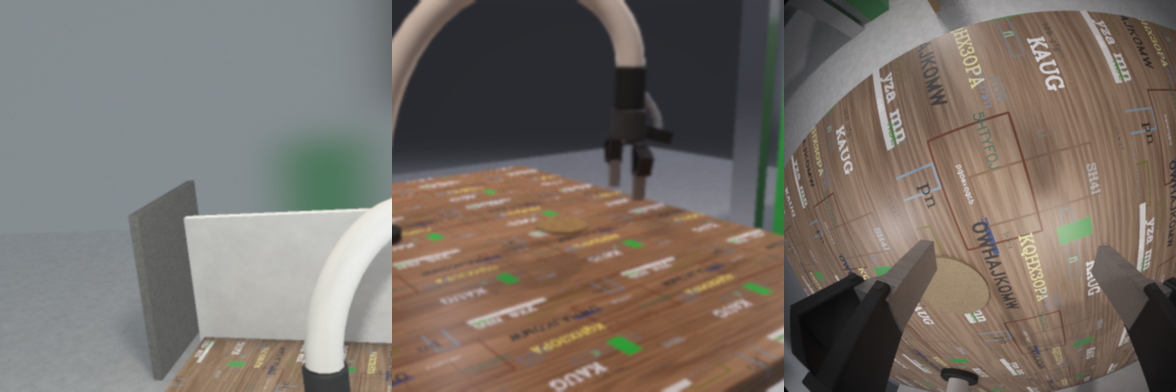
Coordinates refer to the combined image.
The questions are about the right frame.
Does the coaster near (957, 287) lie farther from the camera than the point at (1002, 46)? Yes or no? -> yes
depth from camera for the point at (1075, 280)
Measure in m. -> Somewhere near 0.172m.
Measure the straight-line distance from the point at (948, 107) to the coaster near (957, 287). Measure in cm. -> Around 18.9cm, point to point.
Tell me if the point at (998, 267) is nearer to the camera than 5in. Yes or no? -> no
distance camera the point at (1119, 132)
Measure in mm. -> 129mm or so.
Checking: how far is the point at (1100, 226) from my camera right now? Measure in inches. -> Estimated at 6.0in.
